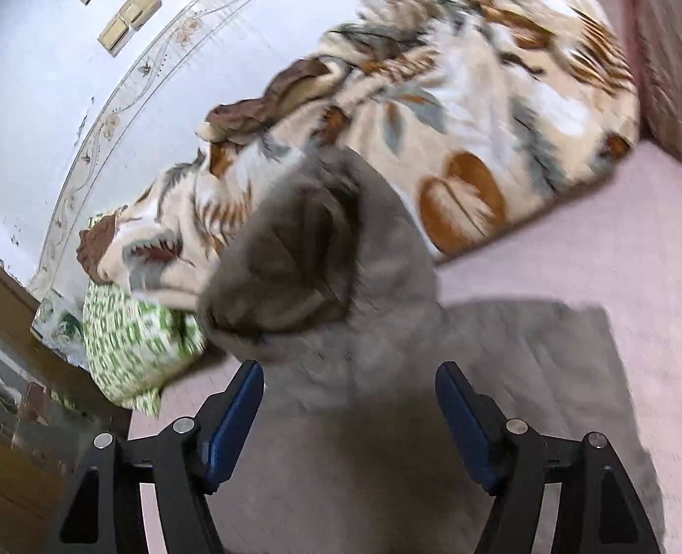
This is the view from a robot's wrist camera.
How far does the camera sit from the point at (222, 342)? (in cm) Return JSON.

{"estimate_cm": 31.9}

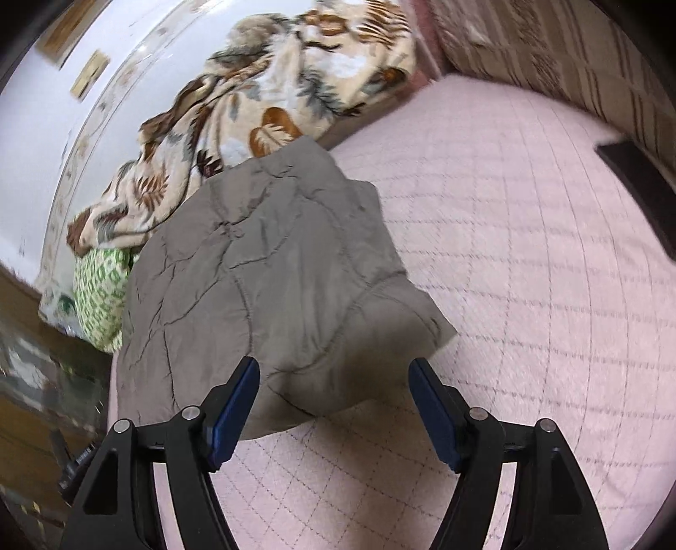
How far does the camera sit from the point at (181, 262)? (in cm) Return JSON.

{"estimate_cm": 26.7}

